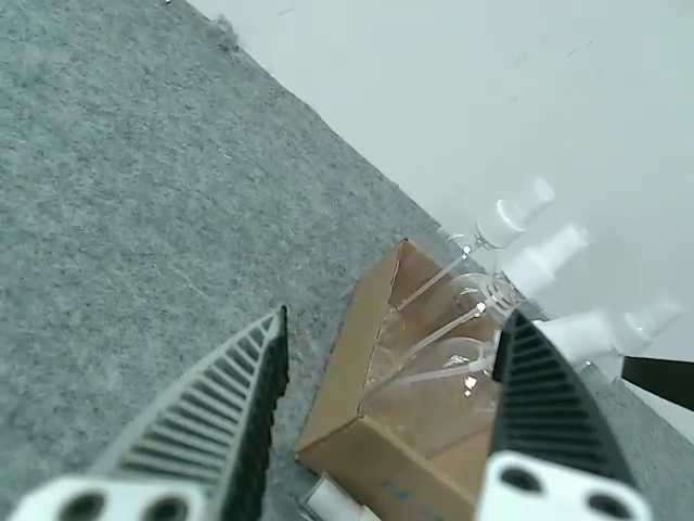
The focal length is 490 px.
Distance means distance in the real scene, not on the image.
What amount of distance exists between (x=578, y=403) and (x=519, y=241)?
41.6 cm

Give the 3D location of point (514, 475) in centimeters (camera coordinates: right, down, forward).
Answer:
(2.6, 3.3, 7.6)

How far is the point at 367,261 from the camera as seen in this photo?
1.225 feet

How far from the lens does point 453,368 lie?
20.9cm

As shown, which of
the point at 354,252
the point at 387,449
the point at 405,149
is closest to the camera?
the point at 387,449

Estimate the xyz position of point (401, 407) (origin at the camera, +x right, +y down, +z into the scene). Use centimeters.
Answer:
(2.6, 6.8, 23.0)

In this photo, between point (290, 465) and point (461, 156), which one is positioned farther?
point (461, 156)

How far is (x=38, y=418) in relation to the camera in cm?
17.9

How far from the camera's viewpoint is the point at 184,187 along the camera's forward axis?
0.299 meters

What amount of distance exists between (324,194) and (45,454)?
0.267 metres

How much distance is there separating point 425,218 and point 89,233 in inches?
12.54

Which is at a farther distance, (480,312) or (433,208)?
(433,208)

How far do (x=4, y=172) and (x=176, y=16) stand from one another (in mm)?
251

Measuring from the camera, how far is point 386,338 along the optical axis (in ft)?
1.080

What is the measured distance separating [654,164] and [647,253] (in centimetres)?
8.8

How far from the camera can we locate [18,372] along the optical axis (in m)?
0.184

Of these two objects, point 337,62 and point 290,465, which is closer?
point 290,465

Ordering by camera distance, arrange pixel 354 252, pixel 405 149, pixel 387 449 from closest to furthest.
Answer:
1. pixel 387 449
2. pixel 354 252
3. pixel 405 149

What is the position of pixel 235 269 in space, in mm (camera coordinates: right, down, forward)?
(-64, 4, 284)

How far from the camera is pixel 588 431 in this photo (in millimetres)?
85

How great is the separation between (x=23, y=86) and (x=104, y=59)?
7.1 centimetres

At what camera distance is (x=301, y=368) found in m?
0.269

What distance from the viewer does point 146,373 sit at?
21.4 centimetres
